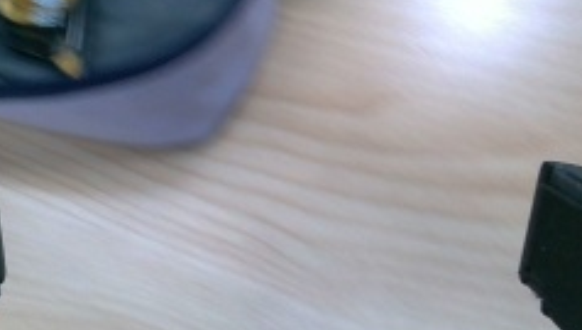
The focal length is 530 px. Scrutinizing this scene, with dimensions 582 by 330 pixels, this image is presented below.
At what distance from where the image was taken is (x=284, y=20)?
0.220m

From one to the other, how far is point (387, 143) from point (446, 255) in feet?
0.139

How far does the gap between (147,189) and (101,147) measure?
0.083 ft

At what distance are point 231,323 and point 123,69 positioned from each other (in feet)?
0.260

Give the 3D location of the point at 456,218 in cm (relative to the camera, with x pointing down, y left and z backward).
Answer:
(1.6, -5.0, -17.3)

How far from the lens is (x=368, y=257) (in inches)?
6.48

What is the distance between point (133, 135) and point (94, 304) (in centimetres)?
5.5

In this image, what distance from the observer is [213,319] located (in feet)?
0.498

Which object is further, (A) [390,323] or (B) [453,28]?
(B) [453,28]

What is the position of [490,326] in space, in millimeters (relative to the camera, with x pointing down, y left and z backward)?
(44, -54, -156)

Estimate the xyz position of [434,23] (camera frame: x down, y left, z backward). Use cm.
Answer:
(-5.7, -5.6, -22.1)

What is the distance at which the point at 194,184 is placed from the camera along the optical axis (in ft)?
0.575

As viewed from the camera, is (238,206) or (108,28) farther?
(108,28)

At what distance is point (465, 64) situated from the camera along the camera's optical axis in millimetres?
209

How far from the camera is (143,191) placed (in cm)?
17.3

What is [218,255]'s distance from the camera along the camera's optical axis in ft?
0.532

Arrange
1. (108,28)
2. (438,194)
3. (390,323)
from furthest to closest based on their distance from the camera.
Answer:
(108,28) → (438,194) → (390,323)

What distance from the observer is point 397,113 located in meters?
0.195

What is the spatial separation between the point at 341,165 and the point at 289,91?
0.036 meters

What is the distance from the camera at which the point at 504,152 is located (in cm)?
18.8

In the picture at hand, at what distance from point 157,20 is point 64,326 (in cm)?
12.0

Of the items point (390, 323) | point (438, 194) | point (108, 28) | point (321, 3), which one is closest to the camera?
point (390, 323)

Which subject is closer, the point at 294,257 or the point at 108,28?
the point at 294,257
